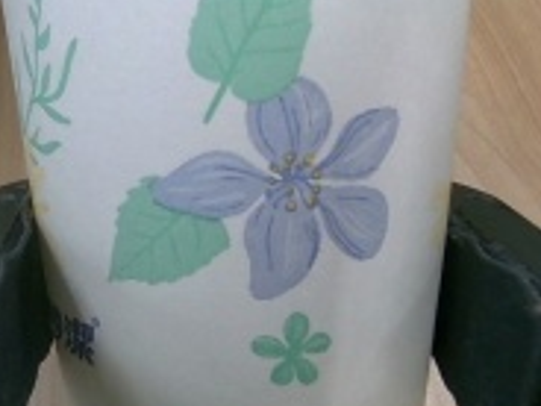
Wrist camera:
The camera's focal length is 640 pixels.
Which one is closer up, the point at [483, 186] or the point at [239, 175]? The point at [239, 175].
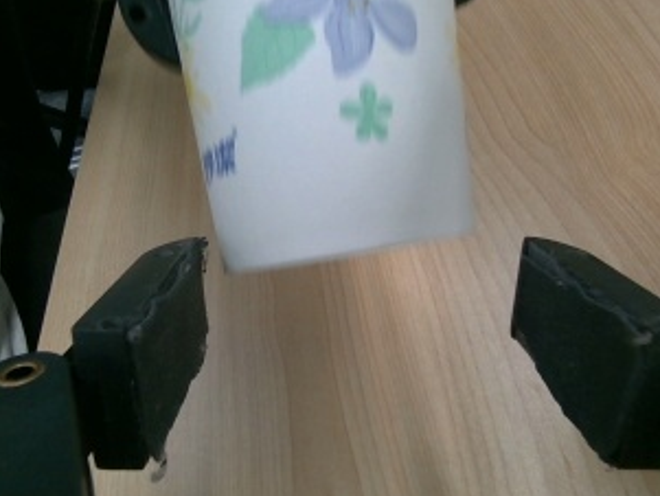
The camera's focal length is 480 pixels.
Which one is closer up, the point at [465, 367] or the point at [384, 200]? The point at [384, 200].
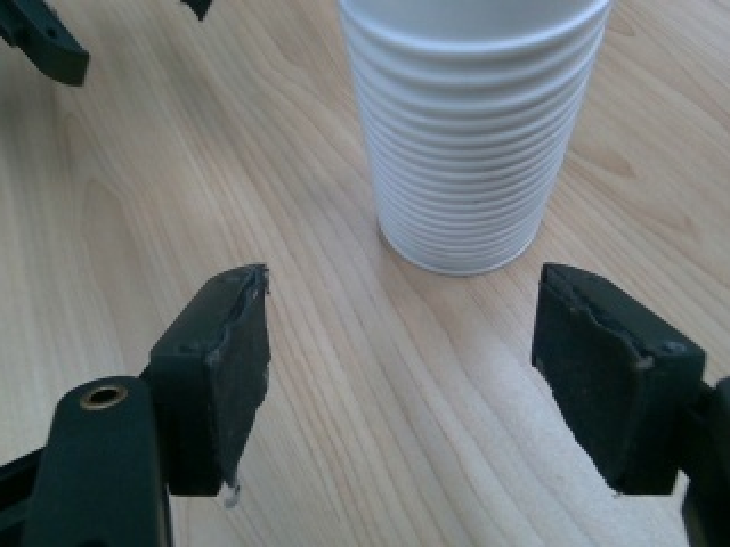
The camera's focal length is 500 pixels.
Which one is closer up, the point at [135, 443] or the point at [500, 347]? The point at [135, 443].
